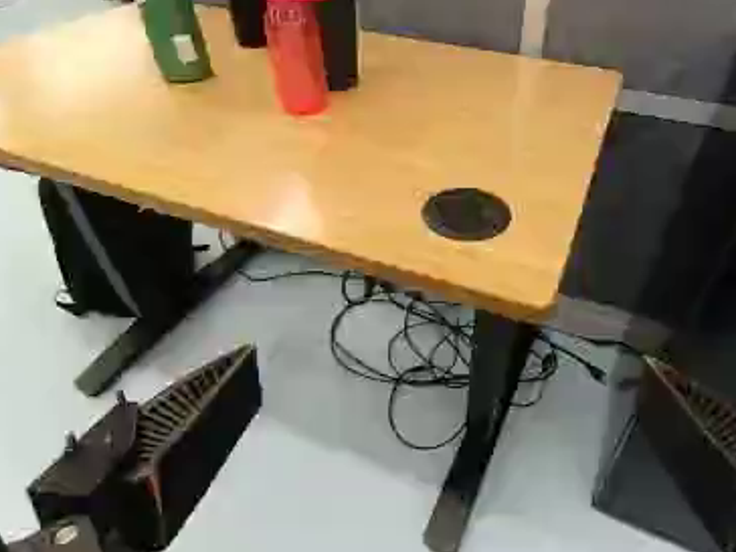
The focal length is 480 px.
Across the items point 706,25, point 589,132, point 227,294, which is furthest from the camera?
point 227,294

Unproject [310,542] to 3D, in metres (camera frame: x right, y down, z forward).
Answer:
(-0.097, 0.475, 0.907)

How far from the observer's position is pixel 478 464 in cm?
92.3

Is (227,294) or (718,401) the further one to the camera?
(227,294)

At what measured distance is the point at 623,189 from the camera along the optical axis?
0.915 m

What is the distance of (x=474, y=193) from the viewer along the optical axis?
20.37 inches

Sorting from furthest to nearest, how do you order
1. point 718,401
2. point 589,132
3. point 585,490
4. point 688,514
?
point 585,490 > point 688,514 > point 589,132 > point 718,401

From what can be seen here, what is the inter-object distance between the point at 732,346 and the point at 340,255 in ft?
1.615

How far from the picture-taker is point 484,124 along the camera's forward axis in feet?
2.112

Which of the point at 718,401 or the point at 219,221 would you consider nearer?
the point at 718,401

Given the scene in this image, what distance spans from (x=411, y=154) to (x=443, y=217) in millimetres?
139

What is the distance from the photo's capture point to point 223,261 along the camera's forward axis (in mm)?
1514

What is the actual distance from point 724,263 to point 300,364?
94.4 cm

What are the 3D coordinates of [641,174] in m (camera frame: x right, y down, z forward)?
(0.543, -0.202, 0.878)

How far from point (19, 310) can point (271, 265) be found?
66.5cm

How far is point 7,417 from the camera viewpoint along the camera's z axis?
1.208 meters

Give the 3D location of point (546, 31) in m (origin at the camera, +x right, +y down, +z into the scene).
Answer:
(0.323, -0.446, 0.816)

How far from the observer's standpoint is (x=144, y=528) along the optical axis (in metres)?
0.128

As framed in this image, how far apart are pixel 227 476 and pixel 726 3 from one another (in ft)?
4.017

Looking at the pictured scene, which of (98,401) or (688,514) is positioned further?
(98,401)

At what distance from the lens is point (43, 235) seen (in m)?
1.726

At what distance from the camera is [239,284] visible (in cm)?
145.4

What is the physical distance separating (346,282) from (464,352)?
415mm
